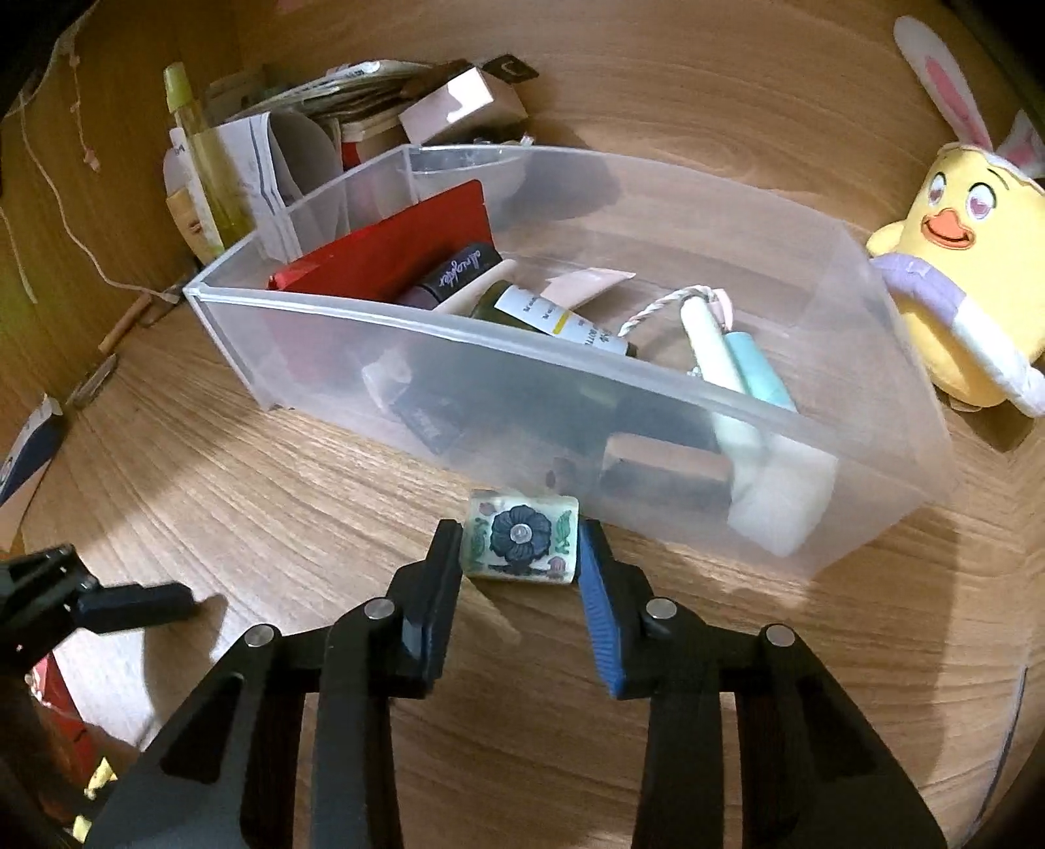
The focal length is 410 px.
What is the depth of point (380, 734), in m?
0.05
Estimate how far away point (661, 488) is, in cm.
10.1
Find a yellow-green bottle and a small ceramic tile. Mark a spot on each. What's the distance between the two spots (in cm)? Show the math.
Yellow-green bottle: at (506, 302), depth ≈ 11.8 cm
Small ceramic tile: at (516, 537), depth ≈ 12.0 cm
Gap in the image plane ≈ 7.1 cm
Depth gap = 12.0 - 11.8 = 0.2 cm
Total distance = √(gap in the image plane² + depth gap²) = √(7.1² + 0.2²) = 7.1 cm
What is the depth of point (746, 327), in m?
0.19
